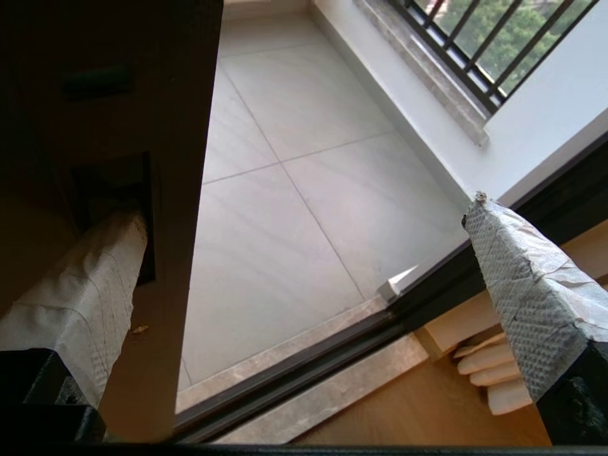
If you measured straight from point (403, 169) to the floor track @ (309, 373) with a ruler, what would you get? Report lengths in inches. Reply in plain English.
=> Measured point to point, point (403, 169) and the floor track @ (309, 373) are 36.4 inches apart.
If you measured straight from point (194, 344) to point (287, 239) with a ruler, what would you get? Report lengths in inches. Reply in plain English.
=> Measured point to point, point (194, 344) and point (287, 239) are 17.9 inches apart.
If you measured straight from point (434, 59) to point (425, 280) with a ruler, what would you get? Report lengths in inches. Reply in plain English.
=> Measured point to point, point (434, 59) and point (425, 280) are 36.5 inches apart.
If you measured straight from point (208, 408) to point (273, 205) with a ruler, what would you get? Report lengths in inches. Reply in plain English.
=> Measured point to point, point (208, 408) and point (273, 205) are 27.0 inches apart.
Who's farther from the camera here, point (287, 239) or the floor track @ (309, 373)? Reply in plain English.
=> As for point (287, 239) and the floor track @ (309, 373), the farther away is point (287, 239).
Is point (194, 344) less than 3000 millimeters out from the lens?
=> yep
